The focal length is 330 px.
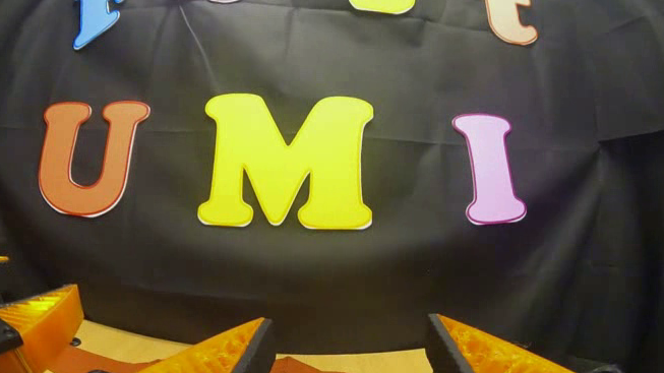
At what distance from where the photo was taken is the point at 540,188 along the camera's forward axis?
2.440 feet

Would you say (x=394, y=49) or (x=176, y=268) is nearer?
(x=176, y=268)

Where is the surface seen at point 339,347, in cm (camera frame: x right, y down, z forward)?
(1.1, 42.7, 68.3)

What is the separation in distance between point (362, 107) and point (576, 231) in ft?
2.361

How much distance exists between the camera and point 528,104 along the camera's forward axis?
0.778m

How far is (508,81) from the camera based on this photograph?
2.565ft

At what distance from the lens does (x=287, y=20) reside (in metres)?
0.721

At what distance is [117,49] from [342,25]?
58.8 cm

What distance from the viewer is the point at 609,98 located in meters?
0.719

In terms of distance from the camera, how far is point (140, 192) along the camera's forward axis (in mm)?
623

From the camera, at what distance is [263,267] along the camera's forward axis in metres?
0.648

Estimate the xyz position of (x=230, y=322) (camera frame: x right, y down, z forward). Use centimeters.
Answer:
(-22.9, 34.2, 64.7)

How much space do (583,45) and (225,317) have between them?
1.434 meters

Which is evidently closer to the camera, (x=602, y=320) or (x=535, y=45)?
(x=602, y=320)

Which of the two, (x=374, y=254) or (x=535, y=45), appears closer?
(x=374, y=254)

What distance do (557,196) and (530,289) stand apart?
300mm

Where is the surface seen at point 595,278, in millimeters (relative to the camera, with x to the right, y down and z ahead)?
(796, 331, 721)

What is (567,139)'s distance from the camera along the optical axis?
767 millimetres

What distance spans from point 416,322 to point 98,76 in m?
1.037

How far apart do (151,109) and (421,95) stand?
0.637m

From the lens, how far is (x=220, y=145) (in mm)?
669
